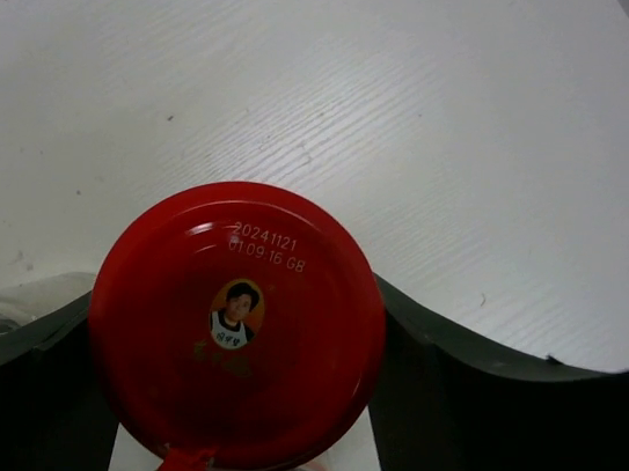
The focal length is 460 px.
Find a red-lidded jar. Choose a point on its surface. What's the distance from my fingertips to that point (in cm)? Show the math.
Where the fingertips would meet: at (245, 279), depth ≈ 14.9 cm
Red-lidded jar: at (236, 317), depth ≈ 9.8 cm
Forward = object depth - fingertip depth = 9.8 - 14.9 = -5.1 cm
Right of the fingertips ≈ 0.0 cm
Down from the fingertips ≈ 0.2 cm
Straight-line distance = sqrt(forward^2 + right^2 + down^2) = sqrt((-5.1)^2 + 0.0^2 + 0.2^2) = 5.1 cm
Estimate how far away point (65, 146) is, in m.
0.236
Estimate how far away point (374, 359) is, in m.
0.098
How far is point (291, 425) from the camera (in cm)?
9.8
